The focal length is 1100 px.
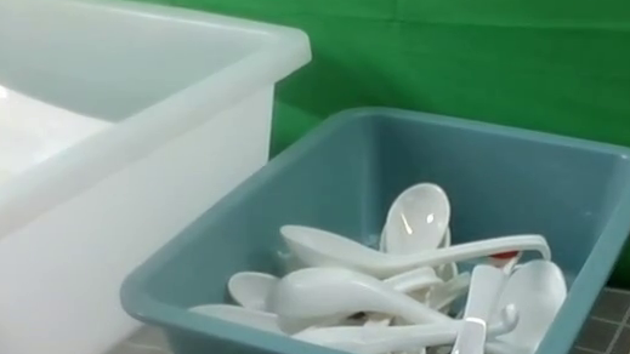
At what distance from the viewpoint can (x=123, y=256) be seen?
0.652 m

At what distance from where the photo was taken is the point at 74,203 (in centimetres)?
59.6

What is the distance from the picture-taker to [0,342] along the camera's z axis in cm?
58.1

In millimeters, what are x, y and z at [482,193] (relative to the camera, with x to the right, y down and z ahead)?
(115, 11, 748)

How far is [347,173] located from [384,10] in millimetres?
116

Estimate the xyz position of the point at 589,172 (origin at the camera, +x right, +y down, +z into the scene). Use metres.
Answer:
(0.177, -0.003, 0.702)

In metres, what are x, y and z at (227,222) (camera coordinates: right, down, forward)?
(-0.051, 0.027, 0.644)

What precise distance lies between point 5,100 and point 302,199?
29.9 cm

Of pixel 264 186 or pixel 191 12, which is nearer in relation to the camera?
pixel 264 186

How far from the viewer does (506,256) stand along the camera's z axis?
2.110ft

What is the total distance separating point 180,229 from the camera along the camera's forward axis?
69.8 cm

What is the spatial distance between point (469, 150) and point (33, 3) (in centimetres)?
35.9

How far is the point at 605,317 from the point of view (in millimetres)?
696

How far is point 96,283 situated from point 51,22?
29.2 centimetres

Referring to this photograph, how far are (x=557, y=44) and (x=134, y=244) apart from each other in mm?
296

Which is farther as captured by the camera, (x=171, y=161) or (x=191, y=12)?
(x=191, y=12)

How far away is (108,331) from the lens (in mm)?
663

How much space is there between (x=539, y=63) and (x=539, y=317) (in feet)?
0.627

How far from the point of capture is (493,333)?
59.2 cm

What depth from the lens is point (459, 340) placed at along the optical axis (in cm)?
58.6
